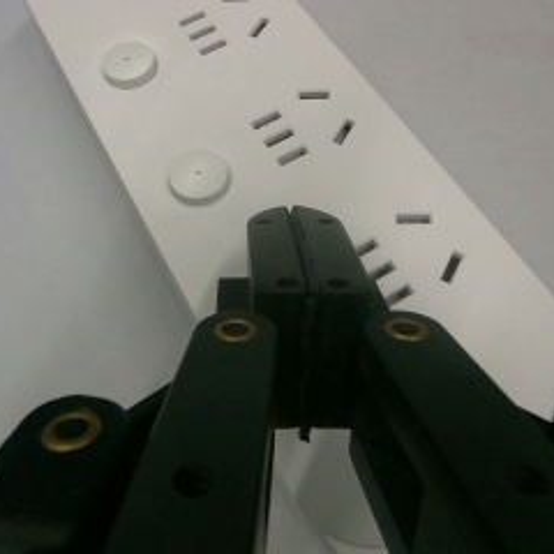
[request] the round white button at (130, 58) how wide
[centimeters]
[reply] approx. 1.4cm
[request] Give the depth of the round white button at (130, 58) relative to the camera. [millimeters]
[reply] approx. 134mm
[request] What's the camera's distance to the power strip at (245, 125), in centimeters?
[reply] approx. 12.5cm
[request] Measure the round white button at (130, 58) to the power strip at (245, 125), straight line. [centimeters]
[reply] approx. 3.9cm
